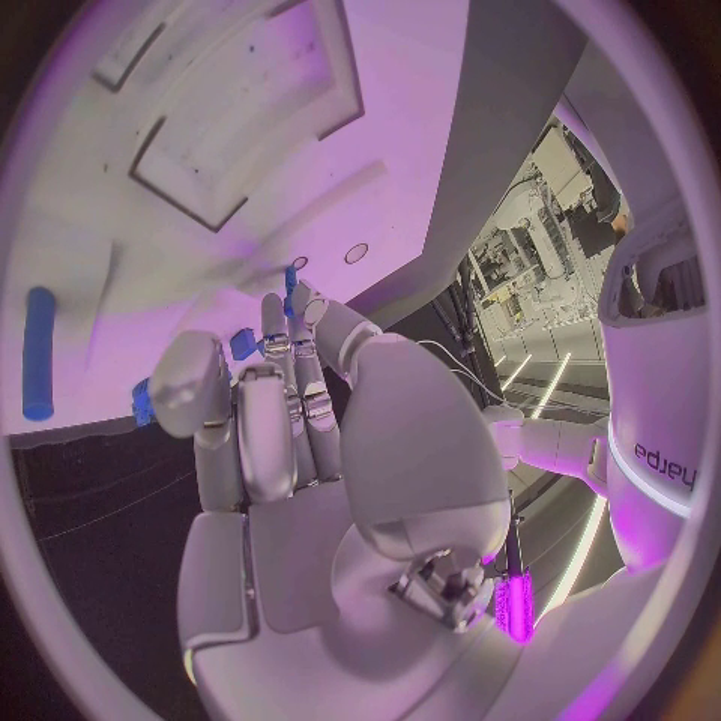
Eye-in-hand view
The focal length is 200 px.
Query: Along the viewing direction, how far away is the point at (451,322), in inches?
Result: It's 25.9in away.
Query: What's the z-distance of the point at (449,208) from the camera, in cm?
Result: Roughly 17.3cm from the viewpoint.
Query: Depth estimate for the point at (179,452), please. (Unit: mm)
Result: 564mm from the camera.
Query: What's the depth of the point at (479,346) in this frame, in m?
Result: About 1.243m from the camera.
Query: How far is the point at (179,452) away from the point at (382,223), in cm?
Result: Looks like 88.3cm.
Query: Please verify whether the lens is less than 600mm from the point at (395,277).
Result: Yes
